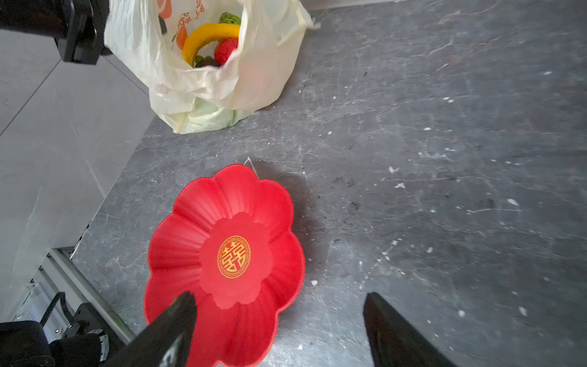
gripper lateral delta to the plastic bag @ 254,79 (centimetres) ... left 4.0
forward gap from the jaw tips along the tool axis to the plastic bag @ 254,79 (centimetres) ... 31.3
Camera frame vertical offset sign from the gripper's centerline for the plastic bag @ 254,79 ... up
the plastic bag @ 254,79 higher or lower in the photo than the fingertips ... higher
